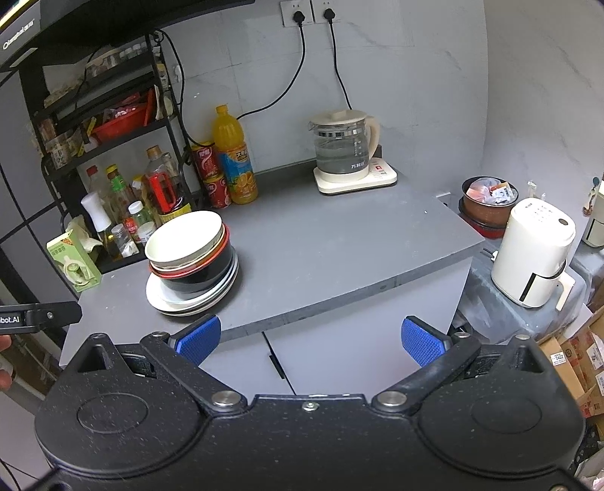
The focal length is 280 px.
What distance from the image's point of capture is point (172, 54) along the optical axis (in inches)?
21.17

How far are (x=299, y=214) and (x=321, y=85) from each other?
39.2cm

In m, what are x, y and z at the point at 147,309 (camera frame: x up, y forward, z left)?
(-0.126, 0.505, 0.339)

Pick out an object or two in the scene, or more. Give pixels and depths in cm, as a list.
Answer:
- cream bowl (184, 236): 50.0 cm
- pot (487, 208): 81.7 cm
- white appliance (535, 252): 52.9 cm
- plates (189, 301): 44.8 cm

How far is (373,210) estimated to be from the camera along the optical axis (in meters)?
0.656

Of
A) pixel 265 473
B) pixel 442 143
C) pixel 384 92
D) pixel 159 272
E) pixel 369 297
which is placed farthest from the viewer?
pixel 442 143

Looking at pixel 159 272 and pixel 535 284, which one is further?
pixel 535 284

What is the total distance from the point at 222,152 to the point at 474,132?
969 mm

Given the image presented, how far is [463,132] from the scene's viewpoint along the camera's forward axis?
932mm

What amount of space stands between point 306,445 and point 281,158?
84.3cm

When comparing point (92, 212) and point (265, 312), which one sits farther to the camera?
point (92, 212)

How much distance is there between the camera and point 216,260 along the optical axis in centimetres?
45.2

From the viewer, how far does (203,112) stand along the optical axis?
67.1 cm

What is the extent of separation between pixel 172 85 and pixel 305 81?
37.0 centimetres

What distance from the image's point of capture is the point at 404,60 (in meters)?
0.718

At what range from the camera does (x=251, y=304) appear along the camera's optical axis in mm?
485

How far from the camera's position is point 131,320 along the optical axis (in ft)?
1.588

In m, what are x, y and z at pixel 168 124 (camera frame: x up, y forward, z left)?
(0.274, 0.518, 0.311)
